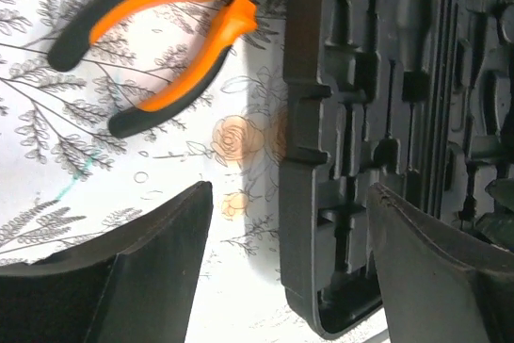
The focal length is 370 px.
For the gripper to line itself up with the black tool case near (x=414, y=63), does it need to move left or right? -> right
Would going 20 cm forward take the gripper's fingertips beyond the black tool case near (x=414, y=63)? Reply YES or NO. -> YES
